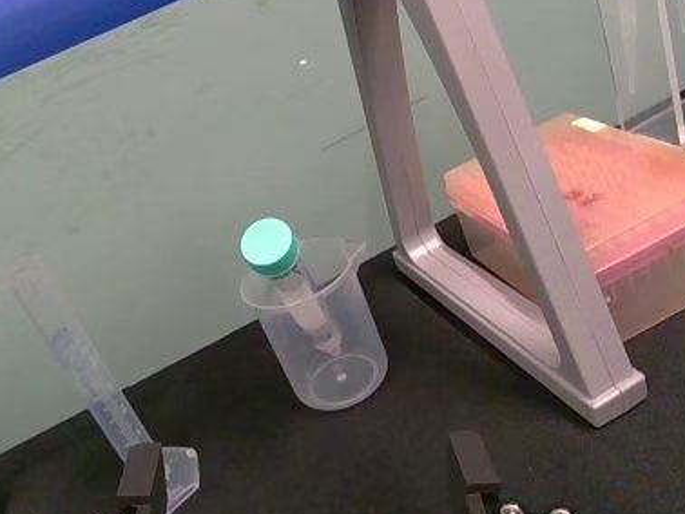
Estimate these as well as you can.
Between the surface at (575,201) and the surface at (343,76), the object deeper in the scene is the surface at (343,76).
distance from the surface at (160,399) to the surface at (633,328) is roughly 24.3 centimetres
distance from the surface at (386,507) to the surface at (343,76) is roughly 46.3 centimetres
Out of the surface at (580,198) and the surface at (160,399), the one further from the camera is the surface at (160,399).
